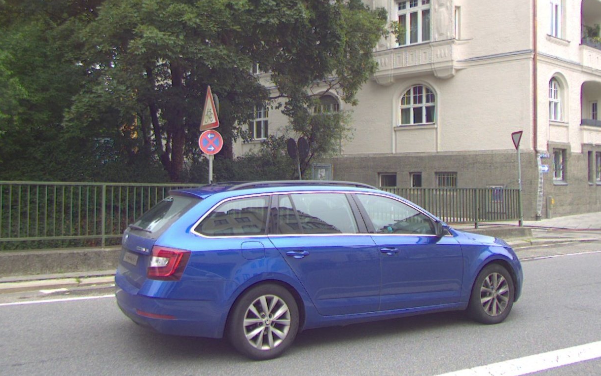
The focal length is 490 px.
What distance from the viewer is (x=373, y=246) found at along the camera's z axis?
4.64 metres

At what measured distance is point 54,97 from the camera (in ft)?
41.3

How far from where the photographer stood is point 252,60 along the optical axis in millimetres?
10668

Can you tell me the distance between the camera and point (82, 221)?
12885 millimetres

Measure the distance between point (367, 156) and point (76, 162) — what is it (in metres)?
15.2

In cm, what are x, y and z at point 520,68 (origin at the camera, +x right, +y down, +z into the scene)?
(905, -475, 2093)

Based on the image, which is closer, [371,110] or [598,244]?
[598,244]

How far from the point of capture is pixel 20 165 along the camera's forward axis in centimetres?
1202

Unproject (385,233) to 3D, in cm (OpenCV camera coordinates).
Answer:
(80, 42, 478)

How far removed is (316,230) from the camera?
15.0 feet

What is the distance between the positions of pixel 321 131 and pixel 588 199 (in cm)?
1526

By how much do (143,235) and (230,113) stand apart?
9.64 meters

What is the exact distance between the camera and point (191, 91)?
14897 mm

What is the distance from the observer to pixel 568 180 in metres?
23.0

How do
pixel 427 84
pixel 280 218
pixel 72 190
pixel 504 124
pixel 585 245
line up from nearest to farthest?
1. pixel 280 218
2. pixel 585 245
3. pixel 72 190
4. pixel 504 124
5. pixel 427 84

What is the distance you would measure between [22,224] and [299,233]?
10.6 m

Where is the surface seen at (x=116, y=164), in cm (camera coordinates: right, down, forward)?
(-527, -65, 1346)

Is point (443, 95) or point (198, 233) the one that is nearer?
point (198, 233)

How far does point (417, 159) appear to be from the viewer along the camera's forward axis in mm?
23292

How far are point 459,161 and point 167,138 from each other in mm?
13271

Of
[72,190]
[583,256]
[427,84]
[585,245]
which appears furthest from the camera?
[427,84]

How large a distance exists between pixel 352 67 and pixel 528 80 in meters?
10.9

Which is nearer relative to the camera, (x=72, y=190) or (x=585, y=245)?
(x=585, y=245)
